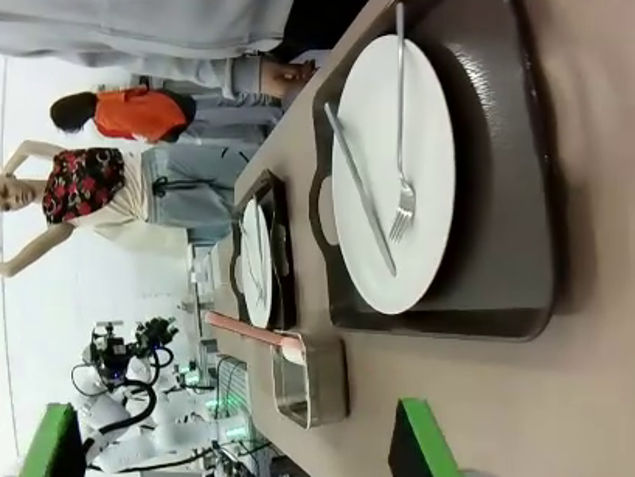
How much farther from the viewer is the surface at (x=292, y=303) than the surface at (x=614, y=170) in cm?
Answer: ~63.8 centimetres
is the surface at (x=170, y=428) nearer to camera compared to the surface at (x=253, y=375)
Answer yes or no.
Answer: no
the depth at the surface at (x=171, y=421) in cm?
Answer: ~232.6 centimetres
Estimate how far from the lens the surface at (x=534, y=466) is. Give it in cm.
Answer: ~35.7 centimetres
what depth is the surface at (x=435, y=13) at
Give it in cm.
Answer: ~45.7 centimetres
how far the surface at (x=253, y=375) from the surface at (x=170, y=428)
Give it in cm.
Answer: ~118.8 centimetres
